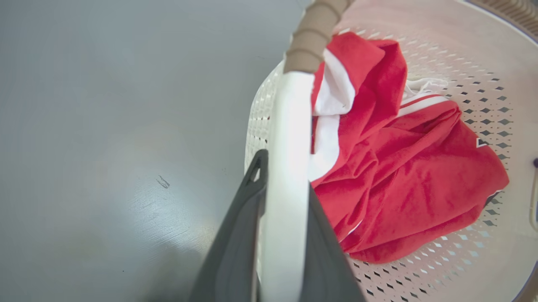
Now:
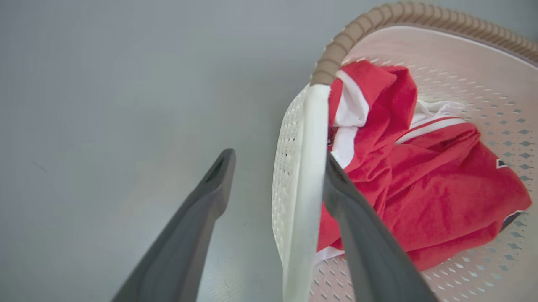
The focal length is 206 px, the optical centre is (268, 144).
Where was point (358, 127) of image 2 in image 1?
[340, 115]
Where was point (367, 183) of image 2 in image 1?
[352, 180]
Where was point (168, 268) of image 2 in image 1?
on the gripper
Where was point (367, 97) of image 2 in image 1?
[354, 79]
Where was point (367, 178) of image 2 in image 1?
[353, 174]
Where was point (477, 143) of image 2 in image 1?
[458, 122]
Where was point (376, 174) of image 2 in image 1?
[362, 169]
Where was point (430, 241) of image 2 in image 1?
[414, 229]
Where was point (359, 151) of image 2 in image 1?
[344, 145]
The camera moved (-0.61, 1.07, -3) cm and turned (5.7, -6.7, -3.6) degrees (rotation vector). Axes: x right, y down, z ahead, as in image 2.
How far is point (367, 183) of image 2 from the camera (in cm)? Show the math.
Match in image 1: (352, 180)
Lens distortion: small
With the camera's turn undone = (352, 180) rotated by (-5.7, 6.7, 3.6) degrees = (381, 211)
Shift in y = 211 - 183 = 28 px
Pixels from centre = 211 - 144 = 67 px
Depth = (focal length * move down - pixels from centre * move ahead) / shift = (206 * 1.07 - 67 * (-3)) / 28 = (220.42 - (-201)) / 28 = 421.42 / 28 = 15.1 cm
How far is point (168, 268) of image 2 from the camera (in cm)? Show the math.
Match in image 1: it moves with the camera, so can't triangulate
Depth: about 5.7 cm
